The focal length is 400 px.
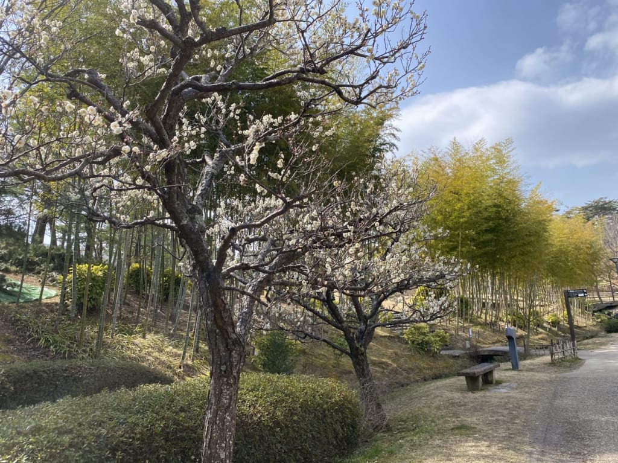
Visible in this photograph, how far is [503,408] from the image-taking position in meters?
5.86

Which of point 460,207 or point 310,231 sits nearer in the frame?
point 310,231

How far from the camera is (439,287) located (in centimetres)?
560

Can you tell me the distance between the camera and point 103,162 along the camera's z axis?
2.29 m

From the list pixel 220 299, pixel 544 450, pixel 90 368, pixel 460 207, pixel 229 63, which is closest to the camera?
pixel 220 299

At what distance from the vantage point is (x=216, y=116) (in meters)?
3.56

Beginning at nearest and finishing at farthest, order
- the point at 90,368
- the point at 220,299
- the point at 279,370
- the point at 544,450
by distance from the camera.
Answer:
1. the point at 220,299
2. the point at 544,450
3. the point at 90,368
4. the point at 279,370

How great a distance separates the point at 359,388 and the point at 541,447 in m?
2.25

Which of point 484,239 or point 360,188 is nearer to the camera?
point 360,188

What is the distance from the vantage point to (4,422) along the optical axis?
2.63 metres

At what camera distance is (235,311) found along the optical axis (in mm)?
6500

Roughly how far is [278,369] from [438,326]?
28.2ft

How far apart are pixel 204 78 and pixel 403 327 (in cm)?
984

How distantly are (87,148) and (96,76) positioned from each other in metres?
0.47

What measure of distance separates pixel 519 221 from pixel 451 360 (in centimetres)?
436

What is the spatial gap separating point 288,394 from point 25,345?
514cm

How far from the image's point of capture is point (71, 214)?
6.80 metres

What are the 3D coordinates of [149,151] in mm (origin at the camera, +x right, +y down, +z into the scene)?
(-1025, -516, 2545)

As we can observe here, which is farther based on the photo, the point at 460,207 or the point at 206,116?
the point at 460,207

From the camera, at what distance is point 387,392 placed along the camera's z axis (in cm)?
859

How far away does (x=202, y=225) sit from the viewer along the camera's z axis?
2859 mm

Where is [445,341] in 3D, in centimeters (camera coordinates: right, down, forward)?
(406, 328, 1183)

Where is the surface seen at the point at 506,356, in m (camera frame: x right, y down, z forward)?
(5.81, 3.67, 11.65)
